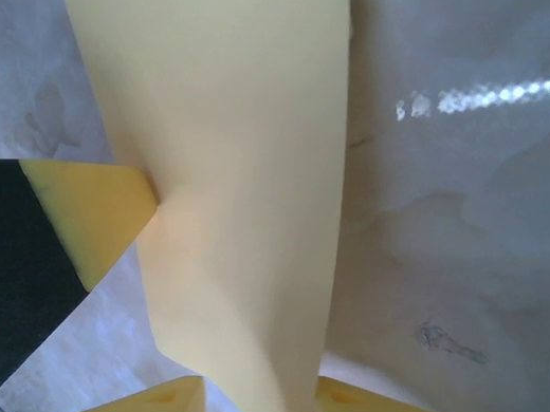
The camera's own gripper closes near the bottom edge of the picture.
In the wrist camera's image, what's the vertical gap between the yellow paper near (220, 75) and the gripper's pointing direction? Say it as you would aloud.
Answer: up six centimetres
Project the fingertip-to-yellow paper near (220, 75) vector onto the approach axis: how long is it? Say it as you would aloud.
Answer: three centimetres
